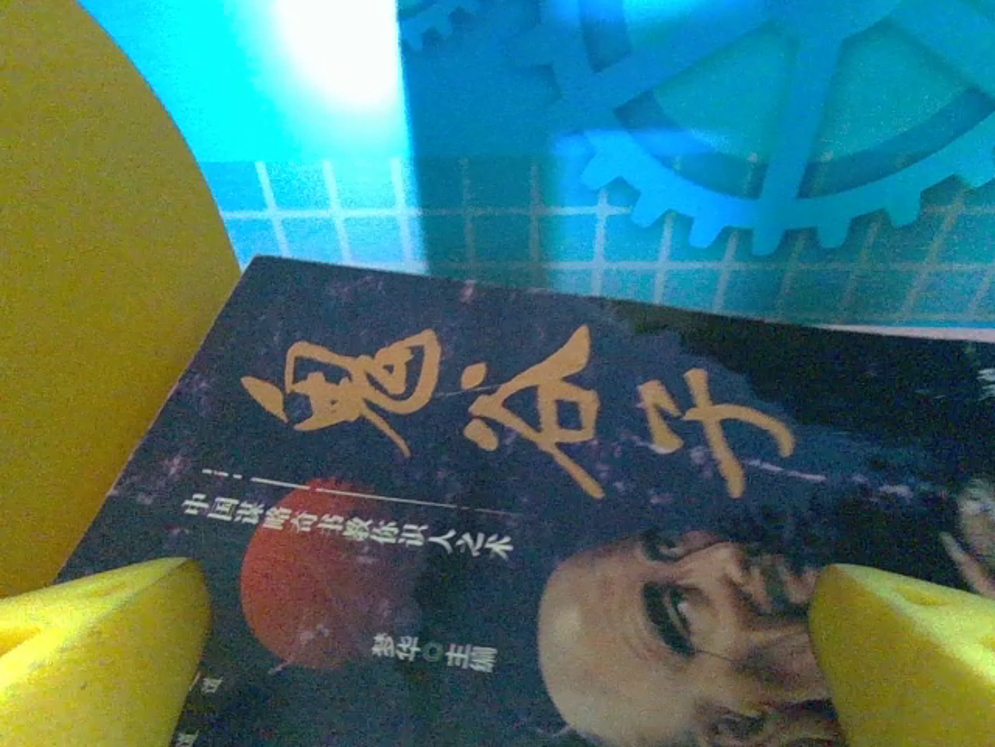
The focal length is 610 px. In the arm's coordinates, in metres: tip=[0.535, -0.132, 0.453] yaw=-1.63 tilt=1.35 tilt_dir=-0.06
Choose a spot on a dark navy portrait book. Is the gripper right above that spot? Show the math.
Dark navy portrait book: pixel (513, 498)
Where the gripper would land: (505, 663)
Error right in the image ≈ 0.001 m
Error up in the image ≈ 0.034 m
Image right, in the arm's axes = (cos(yaw), sin(yaw)) = (cos(-1.63), sin(-1.63)) = (-0.059, -0.998)
Image up, in the arm's axes = (-sin(yaw), cos(yaw)) = (0.998, -0.059)
Move = error right × image right + error up × image up = 0.001 × (-0.059, -0.998) + 0.034 × (0.998, -0.059) = (0.034, -0.003) m
New position = tip + move = (0.535, -0.132) + (0.034, -0.003) = (0.569, -0.135) m
Distance to move = √(0.034² + (-0.003)²) = 0.034 m
Lined up (within 0.02 m)? 0.034 ≥ 0.02, so no
